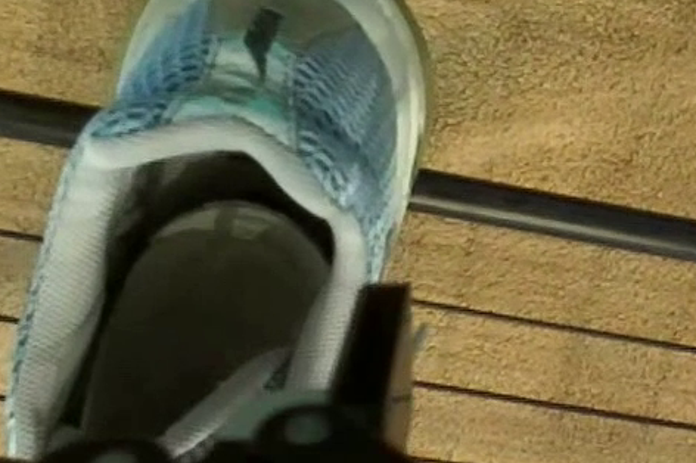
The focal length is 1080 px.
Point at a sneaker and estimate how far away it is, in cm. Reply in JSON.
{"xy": [226, 216], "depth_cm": 27.0}
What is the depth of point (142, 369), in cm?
25.0
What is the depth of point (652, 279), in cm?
51.5
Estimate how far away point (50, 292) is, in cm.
24.1
